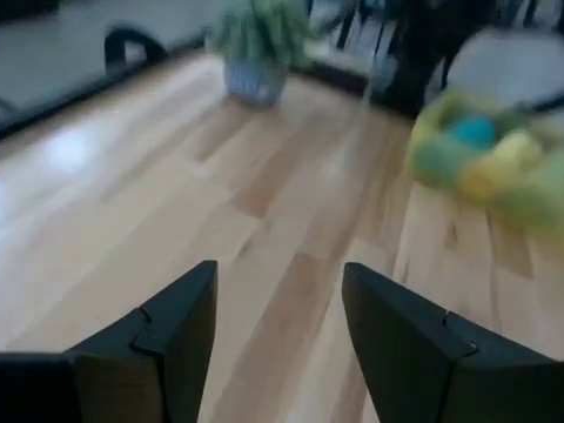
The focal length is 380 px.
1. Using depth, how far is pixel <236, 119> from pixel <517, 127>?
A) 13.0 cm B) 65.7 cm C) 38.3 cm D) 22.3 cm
C)
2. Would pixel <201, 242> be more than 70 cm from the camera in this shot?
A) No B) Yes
A)
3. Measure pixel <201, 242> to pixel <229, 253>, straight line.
2.6 cm
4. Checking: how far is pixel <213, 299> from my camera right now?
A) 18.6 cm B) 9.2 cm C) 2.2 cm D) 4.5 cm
B)
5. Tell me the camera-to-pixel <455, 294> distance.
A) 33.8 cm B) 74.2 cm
A)
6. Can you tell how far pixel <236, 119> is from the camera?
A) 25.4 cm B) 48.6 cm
B)
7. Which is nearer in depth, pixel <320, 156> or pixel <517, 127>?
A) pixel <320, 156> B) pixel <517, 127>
A)
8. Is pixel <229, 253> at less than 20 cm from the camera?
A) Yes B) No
B)
